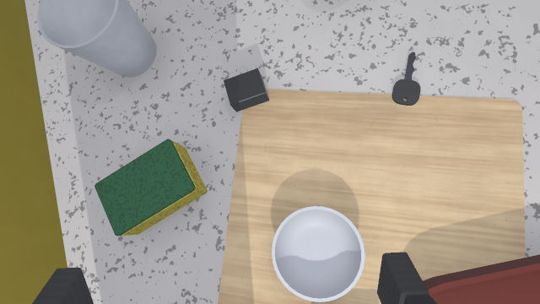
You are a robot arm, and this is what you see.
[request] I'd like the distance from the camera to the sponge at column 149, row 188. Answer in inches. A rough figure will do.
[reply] roughly 13 in
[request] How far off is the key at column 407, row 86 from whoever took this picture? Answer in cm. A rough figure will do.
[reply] roughly 35 cm
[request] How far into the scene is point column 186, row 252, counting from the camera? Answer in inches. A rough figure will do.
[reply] roughly 14 in
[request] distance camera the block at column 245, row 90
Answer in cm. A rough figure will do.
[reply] roughly 36 cm
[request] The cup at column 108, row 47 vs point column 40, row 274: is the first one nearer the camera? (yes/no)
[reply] yes
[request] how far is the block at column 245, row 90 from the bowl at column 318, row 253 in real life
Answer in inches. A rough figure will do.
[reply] roughly 7 in
